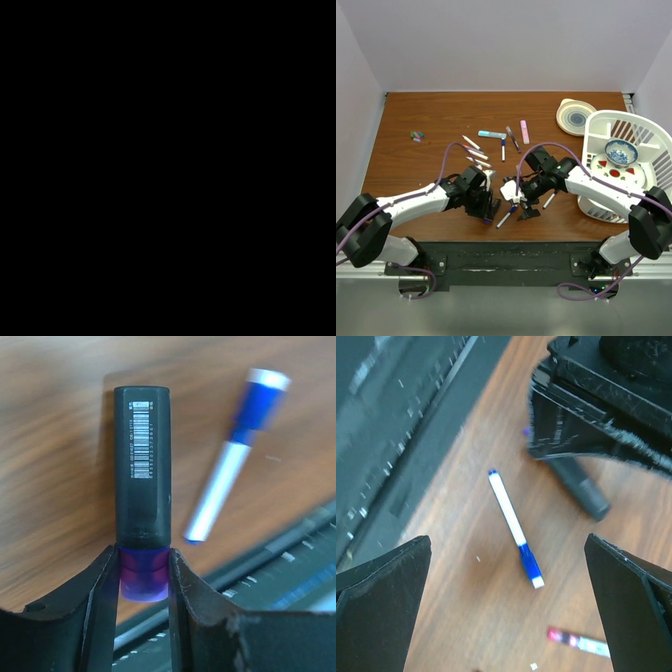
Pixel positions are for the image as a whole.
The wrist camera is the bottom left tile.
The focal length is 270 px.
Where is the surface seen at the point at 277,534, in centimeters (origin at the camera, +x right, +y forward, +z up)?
(9.2, 23.3, -2.6)

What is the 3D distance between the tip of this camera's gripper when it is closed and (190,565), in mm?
68

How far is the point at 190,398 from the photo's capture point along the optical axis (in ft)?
0.472

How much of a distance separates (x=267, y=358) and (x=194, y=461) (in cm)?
6.8

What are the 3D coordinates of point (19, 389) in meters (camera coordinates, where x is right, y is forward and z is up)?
(-0.061, 0.110, 0.047)

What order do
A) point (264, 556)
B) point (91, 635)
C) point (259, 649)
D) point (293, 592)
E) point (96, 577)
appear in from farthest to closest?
point (293, 592), point (264, 556), point (96, 577), point (91, 635), point (259, 649)

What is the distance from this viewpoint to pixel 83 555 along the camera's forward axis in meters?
0.160

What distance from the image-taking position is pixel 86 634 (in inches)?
2.59

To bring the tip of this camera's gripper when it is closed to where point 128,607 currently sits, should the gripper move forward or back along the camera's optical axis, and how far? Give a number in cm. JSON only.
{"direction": "forward", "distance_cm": 5.1}

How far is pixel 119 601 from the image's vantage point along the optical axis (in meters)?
0.191

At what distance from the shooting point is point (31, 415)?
11.6cm

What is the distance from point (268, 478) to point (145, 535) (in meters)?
0.112

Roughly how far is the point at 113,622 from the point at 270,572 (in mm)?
189

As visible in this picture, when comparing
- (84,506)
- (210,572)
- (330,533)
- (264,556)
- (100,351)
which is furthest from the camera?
(330,533)

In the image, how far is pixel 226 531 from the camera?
20.5 cm

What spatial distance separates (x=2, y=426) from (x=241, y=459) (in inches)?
5.30

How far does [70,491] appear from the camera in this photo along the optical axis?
139mm

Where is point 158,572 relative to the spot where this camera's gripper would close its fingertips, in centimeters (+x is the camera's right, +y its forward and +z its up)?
(0.8, -1.4, -0.8)

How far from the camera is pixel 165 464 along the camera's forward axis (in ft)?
0.402

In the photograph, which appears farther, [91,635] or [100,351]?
[100,351]

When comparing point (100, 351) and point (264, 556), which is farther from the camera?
point (264, 556)

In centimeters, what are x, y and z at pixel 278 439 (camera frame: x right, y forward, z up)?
(7.4, 18.4, 4.3)

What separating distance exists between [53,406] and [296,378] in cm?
14.1

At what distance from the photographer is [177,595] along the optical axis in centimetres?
8.3

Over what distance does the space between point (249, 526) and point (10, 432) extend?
17.0 cm

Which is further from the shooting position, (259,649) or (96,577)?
(96,577)

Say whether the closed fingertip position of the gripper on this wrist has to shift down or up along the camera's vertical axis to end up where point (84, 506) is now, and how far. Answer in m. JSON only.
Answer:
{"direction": "up", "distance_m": 0.025}
